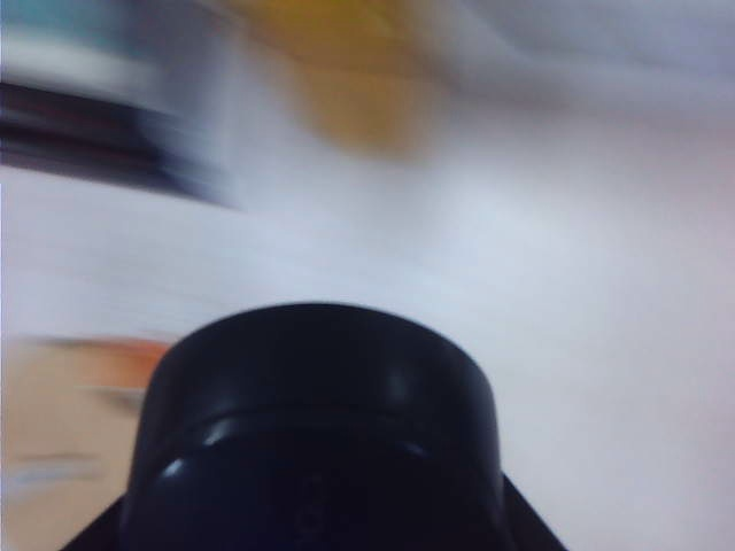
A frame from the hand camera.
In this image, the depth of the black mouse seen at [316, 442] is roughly 6.8 centimetres.
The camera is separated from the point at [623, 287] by 28.7 centimetres.
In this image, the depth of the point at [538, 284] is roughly 29.1 centimetres.
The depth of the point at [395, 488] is 7.0 centimetres.
